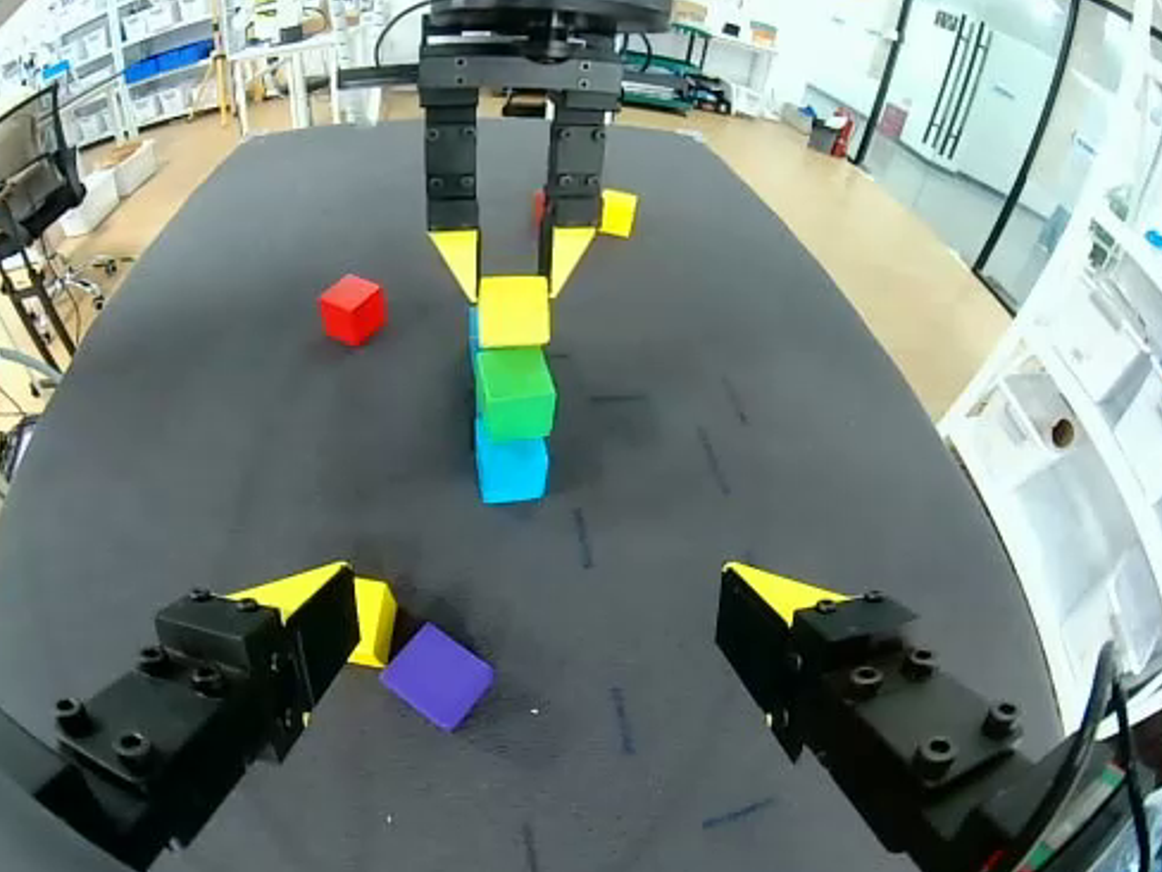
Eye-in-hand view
**Question:** In the real world, how wide is the yellow cube at <510, 303>?
Options: 0.165 metres | 0.053 metres | 0.030 metres | 0.093 metres
**Answer:** 0.030 metres

**Question:** What gripper opening do I need for the green cube at <517, 394>?
Options: 0.033 metres | 0.054 metres
**Answer:** 0.033 metres

**Question:** Which is the more faraway one, the yellow cube at <510, 303> or the red cube at <353, 306>?
Options: the yellow cube | the red cube
**Answer:** the red cube

**Question:** The purple cube at <436, 675> or the blue cube at <510, 470>, which one's closer?
Options: the blue cube | the purple cube
**Answer:** the purple cube

**Question:** How far does the camera sit from the green cube at <517, 394>?
Options: 0.107 metres | 0.211 metres
**Answer:** 0.211 metres

**Question:** Based on this photo, what's the distance between the green cube at <517, 394> and the blue cube at <510, 470>?
Options: 0.012 metres | 0.021 metres | 0.037 metres
**Answer:** 0.037 metres

